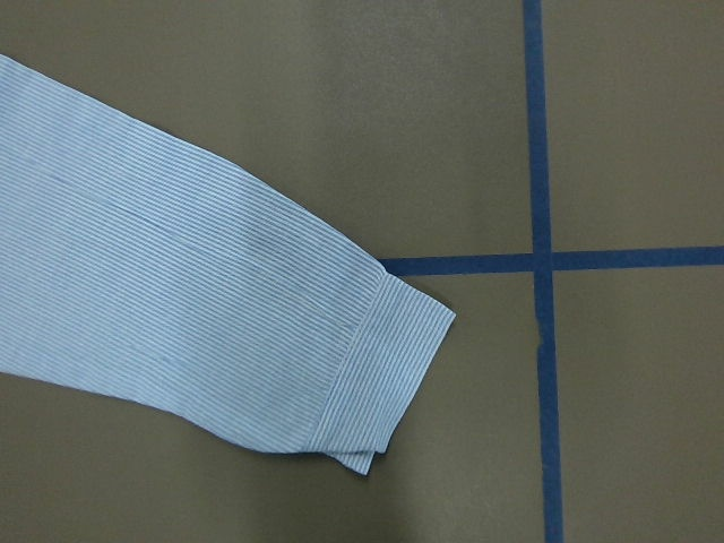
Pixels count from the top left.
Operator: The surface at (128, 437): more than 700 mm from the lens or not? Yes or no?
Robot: no
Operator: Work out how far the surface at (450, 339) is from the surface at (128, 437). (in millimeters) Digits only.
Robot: 191
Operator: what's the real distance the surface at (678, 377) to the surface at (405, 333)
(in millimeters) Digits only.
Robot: 147
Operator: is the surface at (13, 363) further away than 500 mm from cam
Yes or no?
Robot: no
